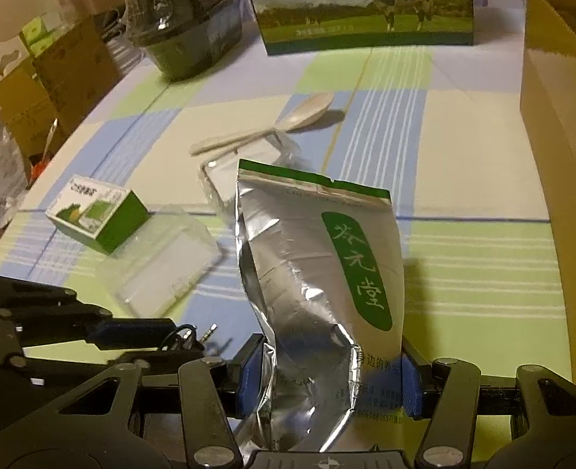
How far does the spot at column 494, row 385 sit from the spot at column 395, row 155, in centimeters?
25.3
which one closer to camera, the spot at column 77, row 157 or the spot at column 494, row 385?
spot at column 494, row 385
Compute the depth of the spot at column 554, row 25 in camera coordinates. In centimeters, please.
17.1
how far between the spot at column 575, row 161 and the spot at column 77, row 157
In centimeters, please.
53.7
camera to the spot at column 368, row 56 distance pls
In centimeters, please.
43.3
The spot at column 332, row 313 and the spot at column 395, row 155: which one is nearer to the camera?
spot at column 332, row 313
